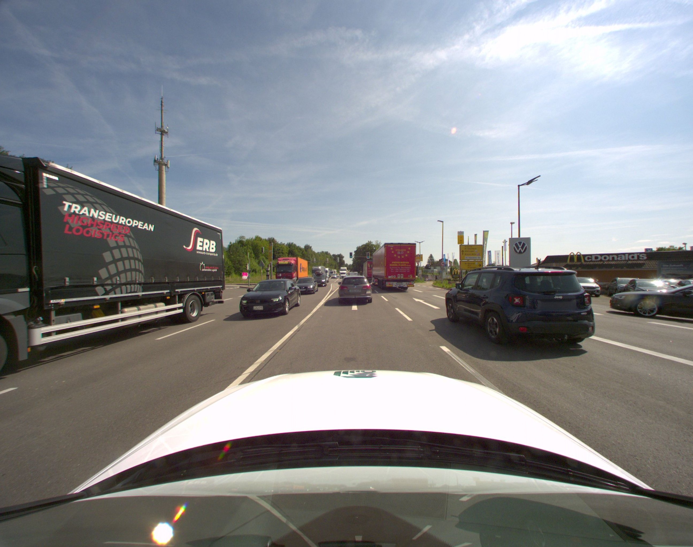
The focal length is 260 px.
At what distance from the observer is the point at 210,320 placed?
9.77 m

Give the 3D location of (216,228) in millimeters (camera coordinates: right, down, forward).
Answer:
(-6074, -1927, 11709)

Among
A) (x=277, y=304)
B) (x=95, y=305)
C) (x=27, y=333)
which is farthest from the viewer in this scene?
(x=277, y=304)

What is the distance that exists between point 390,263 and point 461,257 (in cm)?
871

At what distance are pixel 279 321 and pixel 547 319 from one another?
23.9 feet

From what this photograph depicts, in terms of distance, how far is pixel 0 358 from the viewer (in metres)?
4.25

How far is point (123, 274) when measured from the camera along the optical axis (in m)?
6.64

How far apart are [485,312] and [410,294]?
12.4 metres

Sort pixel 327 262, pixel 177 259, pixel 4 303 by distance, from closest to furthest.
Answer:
pixel 4 303
pixel 177 259
pixel 327 262

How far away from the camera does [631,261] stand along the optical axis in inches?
1081

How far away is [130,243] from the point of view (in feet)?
22.5

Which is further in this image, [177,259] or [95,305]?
[177,259]

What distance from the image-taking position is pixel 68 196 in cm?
539

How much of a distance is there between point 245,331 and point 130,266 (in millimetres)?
3416

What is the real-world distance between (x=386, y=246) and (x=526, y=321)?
16.5 m

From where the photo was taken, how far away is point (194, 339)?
673 cm

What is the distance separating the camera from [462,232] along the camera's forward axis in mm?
25238

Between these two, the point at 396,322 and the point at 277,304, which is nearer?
the point at 396,322

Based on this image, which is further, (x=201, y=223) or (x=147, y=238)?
(x=201, y=223)

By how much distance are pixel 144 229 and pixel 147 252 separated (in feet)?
2.24

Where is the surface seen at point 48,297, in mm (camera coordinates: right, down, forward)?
(-5823, 493, 4984)

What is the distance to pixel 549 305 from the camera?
4.70m

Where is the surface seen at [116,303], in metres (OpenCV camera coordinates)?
(-6.62, 0.89, 7.30)
